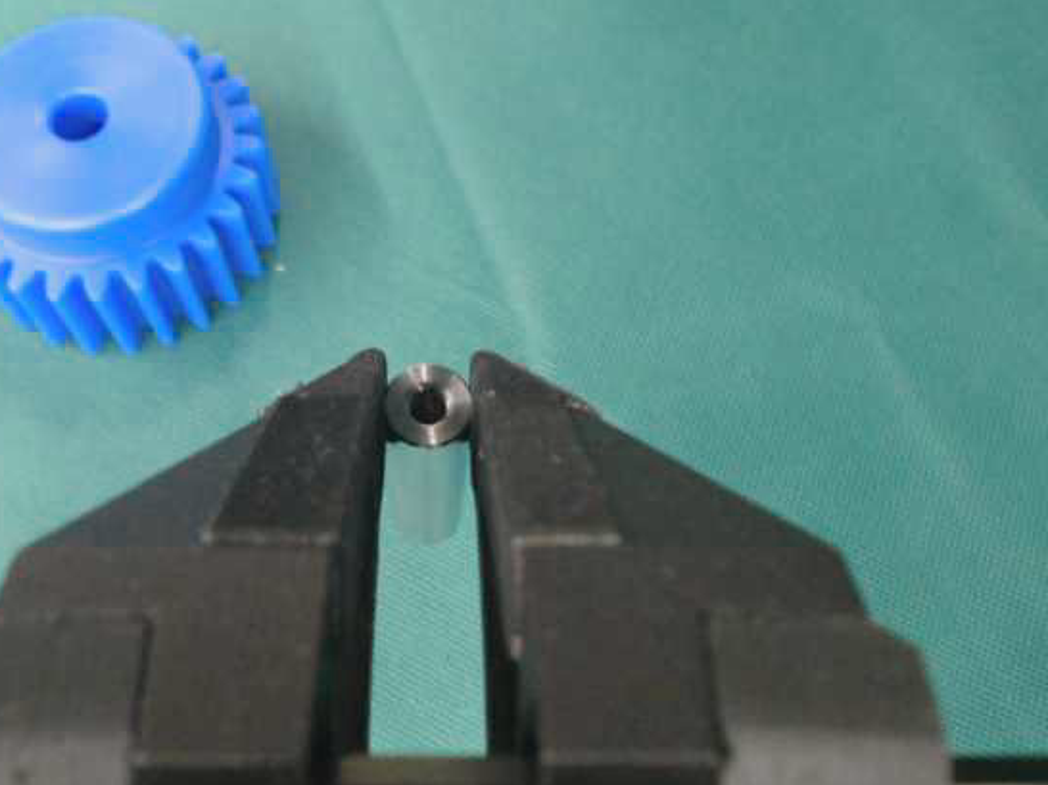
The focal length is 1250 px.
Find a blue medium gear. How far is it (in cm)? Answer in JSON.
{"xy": [108, 187], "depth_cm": 27.7}
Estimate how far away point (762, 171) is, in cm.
32.3
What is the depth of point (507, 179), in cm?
32.6
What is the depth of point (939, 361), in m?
0.298
